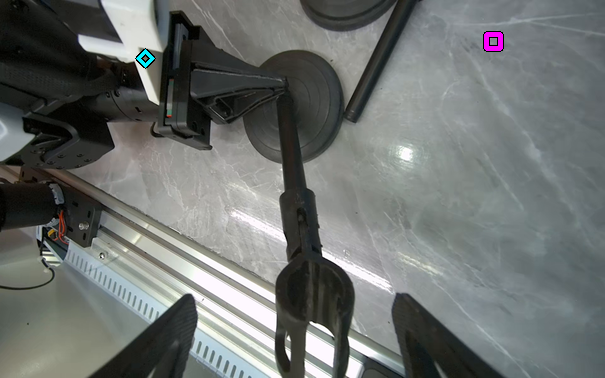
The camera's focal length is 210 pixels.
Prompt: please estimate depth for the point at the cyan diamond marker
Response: 5.3 inches or so.

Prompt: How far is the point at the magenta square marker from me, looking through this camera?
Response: 7.2 inches from the camera.

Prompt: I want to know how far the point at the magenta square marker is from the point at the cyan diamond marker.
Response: It comes to 10.8 inches.

